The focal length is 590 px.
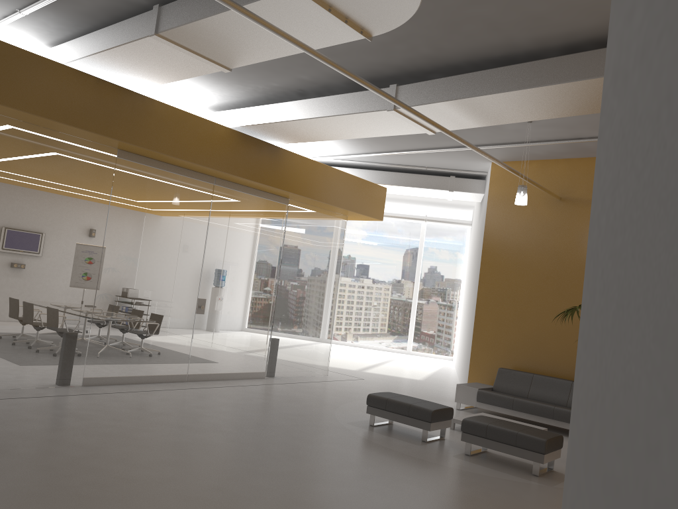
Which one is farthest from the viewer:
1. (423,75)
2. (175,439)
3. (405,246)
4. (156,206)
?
(405,246)

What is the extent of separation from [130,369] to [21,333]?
5.44 ft

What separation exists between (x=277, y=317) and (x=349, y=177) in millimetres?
3007

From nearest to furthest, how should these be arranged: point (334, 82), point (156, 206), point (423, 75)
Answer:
point (423, 75), point (334, 82), point (156, 206)

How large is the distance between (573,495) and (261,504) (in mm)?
2565

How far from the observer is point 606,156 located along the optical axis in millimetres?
2869

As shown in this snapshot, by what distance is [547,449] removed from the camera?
6.28m

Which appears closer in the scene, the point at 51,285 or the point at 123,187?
the point at 51,285

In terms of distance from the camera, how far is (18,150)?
7.18 meters

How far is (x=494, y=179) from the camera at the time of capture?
1105 cm

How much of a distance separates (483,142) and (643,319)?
8.22 meters

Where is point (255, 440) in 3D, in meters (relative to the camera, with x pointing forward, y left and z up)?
(6.33, 0.90, -2.00)

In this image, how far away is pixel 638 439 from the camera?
202cm

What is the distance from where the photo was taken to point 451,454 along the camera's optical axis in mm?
6760

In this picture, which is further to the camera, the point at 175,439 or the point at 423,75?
the point at 423,75

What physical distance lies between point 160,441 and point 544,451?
3.98 m

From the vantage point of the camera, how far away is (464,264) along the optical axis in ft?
60.5

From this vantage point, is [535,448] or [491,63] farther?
[491,63]

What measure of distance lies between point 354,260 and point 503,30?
45.7 ft

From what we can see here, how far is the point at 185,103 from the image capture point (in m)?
9.80

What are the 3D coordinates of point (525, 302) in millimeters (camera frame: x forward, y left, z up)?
(10371, -3292, -848)

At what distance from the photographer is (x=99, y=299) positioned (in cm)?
809

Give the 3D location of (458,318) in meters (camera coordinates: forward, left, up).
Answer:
(18.24, -3.71, -1.98)
